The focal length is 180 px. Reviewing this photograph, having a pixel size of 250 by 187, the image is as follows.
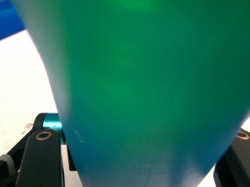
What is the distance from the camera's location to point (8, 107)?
203mm

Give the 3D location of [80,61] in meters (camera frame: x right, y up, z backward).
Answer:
(-0.011, 0.008, -0.041)

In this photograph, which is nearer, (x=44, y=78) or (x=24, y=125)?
(x=24, y=125)

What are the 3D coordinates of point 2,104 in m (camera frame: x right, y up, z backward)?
(-0.150, -0.014, -0.204)

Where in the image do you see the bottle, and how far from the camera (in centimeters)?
[151,77], 4.2 centimeters

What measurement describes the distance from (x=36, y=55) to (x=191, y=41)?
0.286 m

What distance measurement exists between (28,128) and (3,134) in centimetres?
2.5

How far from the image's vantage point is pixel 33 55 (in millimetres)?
271

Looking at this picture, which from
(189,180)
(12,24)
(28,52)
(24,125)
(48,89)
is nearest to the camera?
(189,180)

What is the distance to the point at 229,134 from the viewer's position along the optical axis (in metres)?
0.060

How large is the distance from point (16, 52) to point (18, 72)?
0.166ft

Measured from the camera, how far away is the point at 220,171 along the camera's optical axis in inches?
2.92

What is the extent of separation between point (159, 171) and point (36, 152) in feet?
0.150

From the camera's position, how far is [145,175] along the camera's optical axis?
6.8 cm

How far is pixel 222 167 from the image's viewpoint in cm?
7.3

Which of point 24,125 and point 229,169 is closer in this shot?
point 229,169

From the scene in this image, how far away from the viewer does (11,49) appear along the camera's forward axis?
278mm

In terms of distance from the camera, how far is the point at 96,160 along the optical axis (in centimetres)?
6.7
